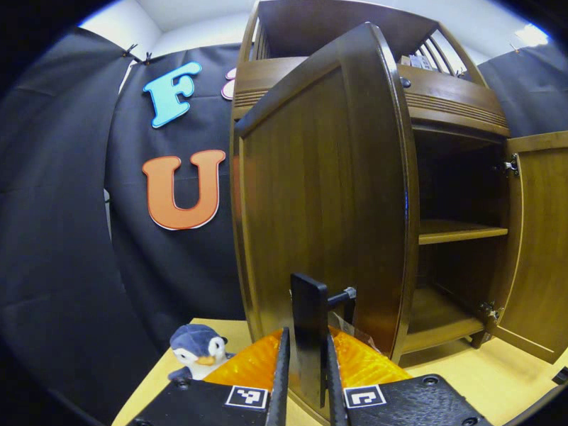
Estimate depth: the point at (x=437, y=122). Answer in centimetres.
Approx. 29.4 centimetres

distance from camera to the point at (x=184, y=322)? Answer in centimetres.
Approx. 72.0 centimetres

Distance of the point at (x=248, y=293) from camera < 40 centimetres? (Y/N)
Y

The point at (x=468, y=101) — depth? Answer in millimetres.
Approx. 283 millimetres

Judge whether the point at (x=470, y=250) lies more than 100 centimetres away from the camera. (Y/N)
N

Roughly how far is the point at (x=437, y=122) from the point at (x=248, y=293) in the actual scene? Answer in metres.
Approx. 0.454 metres

